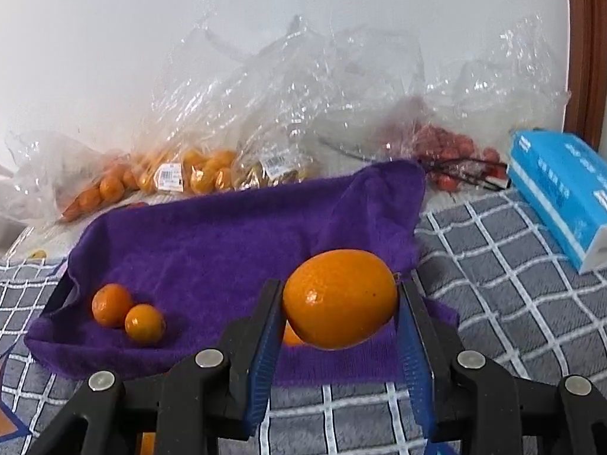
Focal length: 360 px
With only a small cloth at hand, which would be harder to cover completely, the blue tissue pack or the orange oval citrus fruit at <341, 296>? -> The blue tissue pack.
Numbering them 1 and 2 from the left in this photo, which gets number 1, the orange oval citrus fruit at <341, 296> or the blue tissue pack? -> The orange oval citrus fruit.
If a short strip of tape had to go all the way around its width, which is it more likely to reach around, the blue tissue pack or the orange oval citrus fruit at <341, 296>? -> The orange oval citrus fruit.
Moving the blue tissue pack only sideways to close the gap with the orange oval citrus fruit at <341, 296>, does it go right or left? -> Left.
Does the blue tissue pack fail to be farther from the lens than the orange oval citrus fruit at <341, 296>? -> No.
